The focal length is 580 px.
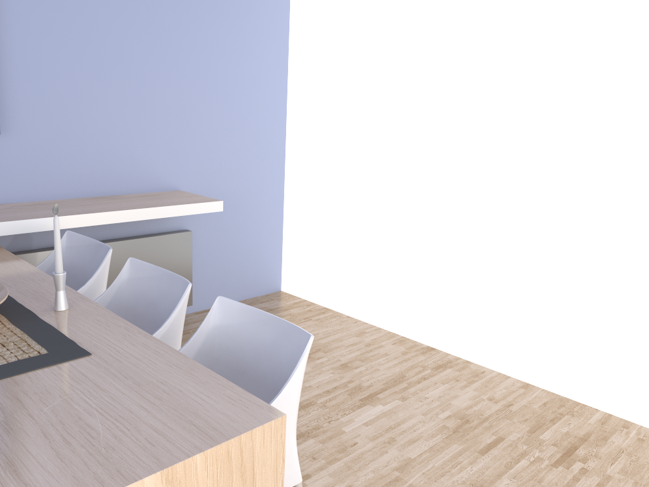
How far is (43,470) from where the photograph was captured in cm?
108

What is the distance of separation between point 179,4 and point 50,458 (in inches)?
117

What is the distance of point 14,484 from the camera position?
1040 millimetres

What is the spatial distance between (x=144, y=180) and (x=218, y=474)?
103 inches

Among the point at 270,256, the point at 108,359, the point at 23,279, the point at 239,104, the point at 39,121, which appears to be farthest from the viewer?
the point at 270,256

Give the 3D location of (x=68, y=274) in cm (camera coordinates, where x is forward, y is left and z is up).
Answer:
(267, 117, -14)

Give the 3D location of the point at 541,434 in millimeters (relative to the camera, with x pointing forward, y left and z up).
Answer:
(2637, -980, -866)

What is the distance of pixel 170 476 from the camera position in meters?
1.11

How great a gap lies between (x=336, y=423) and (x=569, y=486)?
98 cm

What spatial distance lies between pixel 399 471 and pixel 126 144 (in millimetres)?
2332

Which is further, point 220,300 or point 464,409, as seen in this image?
point 464,409

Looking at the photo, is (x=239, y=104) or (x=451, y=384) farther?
(x=239, y=104)

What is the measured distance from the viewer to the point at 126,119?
3.35 meters

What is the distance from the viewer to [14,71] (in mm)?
2893

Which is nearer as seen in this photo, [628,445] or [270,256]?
[628,445]

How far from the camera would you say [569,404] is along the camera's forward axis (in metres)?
2.93

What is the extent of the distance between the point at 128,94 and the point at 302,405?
78.7 inches

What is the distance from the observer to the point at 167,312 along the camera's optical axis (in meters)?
2.16

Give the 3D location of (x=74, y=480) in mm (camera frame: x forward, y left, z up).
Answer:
(1058, 454, -429)

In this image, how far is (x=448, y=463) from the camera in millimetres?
2387

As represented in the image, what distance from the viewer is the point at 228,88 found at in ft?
12.5

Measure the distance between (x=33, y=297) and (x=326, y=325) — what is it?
2.14 metres

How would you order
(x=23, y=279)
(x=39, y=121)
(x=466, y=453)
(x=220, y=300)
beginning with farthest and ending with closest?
(x=39, y=121) → (x=466, y=453) → (x=23, y=279) → (x=220, y=300)
